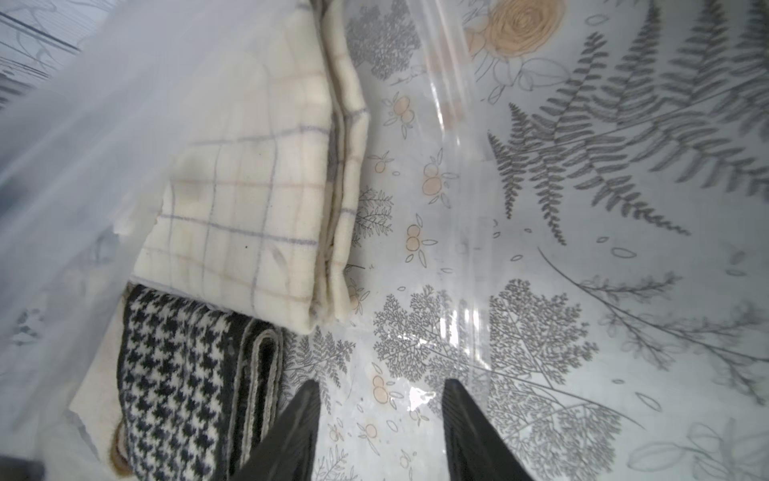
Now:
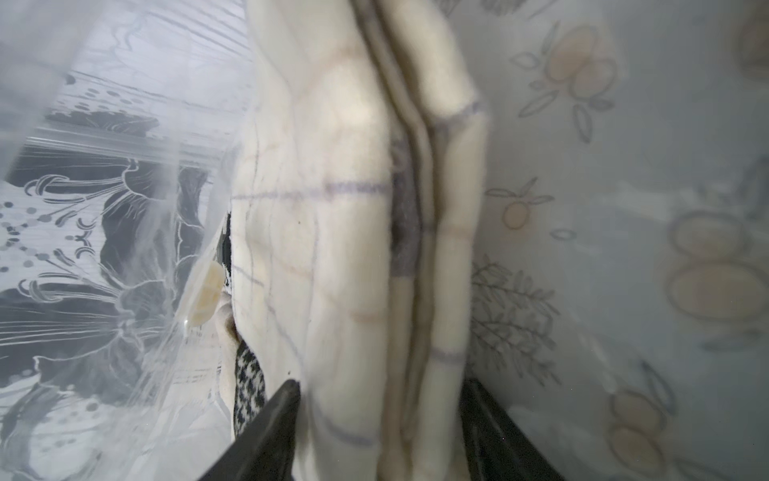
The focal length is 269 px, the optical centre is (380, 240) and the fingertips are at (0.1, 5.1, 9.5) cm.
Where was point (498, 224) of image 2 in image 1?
[373, 171]
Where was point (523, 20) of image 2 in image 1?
[387, 85]
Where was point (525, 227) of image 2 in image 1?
[383, 171]
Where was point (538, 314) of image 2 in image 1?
[386, 206]
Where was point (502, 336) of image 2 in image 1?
[372, 220]
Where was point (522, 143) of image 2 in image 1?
[384, 136]
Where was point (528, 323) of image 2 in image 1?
[382, 211]
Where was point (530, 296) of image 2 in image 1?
[384, 200]
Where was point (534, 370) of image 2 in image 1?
[384, 230]
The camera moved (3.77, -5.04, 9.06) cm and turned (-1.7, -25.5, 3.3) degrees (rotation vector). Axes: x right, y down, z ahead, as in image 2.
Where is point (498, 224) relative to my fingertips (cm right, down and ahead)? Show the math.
Match in image 1: (373, 171)
Lens distortion: small, but non-square pixels can throw off triangulation
Estimated depth ≈ 8.9 cm
Right of the camera = (x - centre x) · depth / focal length = (498 - 380) · 8.9 / 269 = 3.9 cm
Down from the camera = (y - centre y) · depth / focal length = (224 - 240) · 8.9 / 269 = -0.5 cm
Offset = (right, down, depth) - fingertips = (3.9, -0.5, 8.9) - (0.1, 5.1, 9.5) = (3.8, -5.6, -0.6) cm
Between the fingers? no
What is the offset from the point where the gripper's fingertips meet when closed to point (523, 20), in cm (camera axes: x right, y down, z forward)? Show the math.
Match in image 1: (387, 85)
Lens distortion: small, but non-square pixels can throw off triangulation
Estimated depth ≈ 8.3 cm
Right of the camera ≈ 4.4 cm
Down from the camera ≈ -6.3 cm
Offset = (right, down, depth) - fingertips = (4.4, -6.3, 8.3) - (0.1, 5.1, 9.5) = (4.3, -11.4, -1.2) cm
Between the fingers? no
